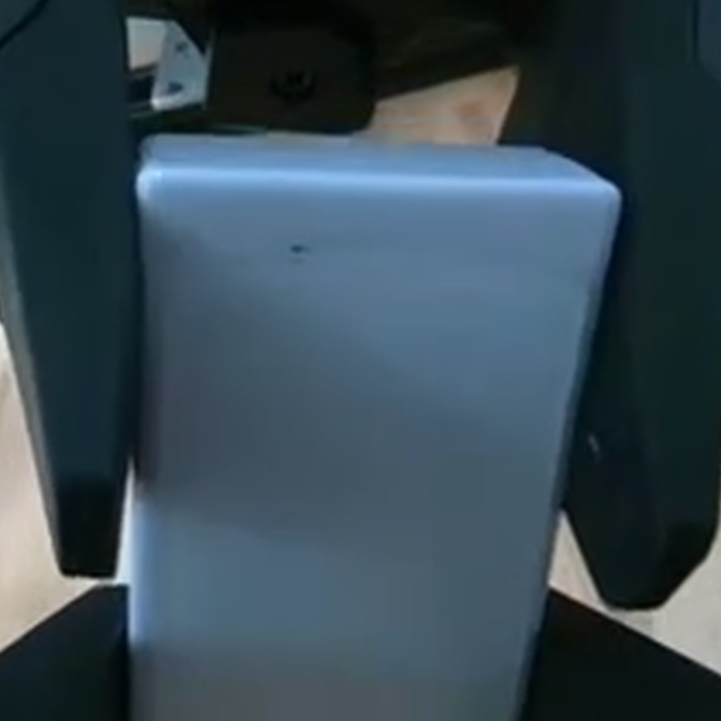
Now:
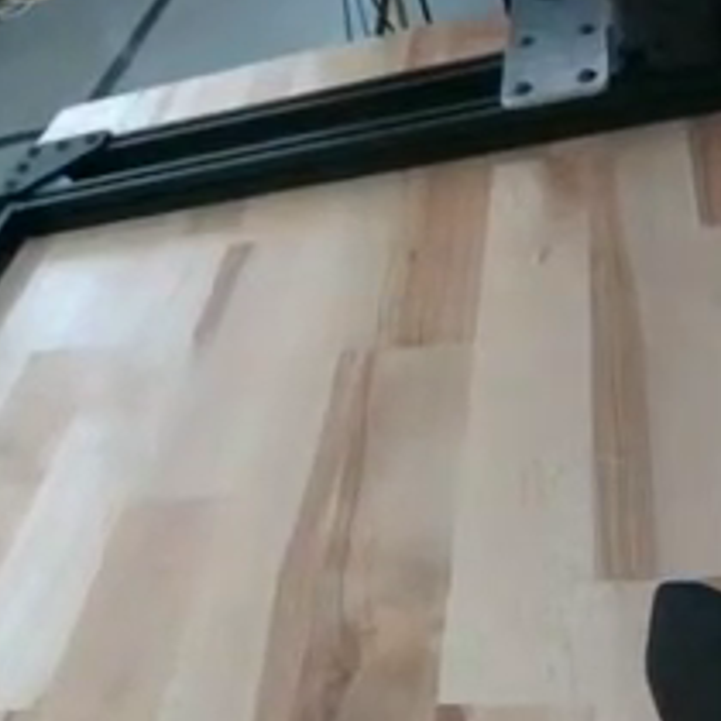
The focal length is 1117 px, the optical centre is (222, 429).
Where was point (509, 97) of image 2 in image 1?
[160, 99]
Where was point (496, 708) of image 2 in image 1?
out of view
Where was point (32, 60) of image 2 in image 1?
out of view
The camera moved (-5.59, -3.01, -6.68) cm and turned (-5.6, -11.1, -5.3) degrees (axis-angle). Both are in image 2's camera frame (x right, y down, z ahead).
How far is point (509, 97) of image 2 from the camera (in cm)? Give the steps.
In image 1: (160, 99)
Lens distortion: small
Without the rotation = (160, 99) rotated by (5.6, 11.1, 5.3) degrees = (417, -22)
Shift in y = -22 - 97 = -119 px
Pixels from centre = -22 - 429 = -451 px
Depth = (focal length * move down - pixels from centre * move ahead) / shift = (1117 * (-3.01) - (-451) * (-6.68)) / (-119) = (-3362.17 - 3012.68) / (-119) = -6374.85 / (-119) = 53.6 cm
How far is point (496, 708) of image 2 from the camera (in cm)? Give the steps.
In image 1: out of view, so can't triangulate
Estimated depth: about 31.1 cm
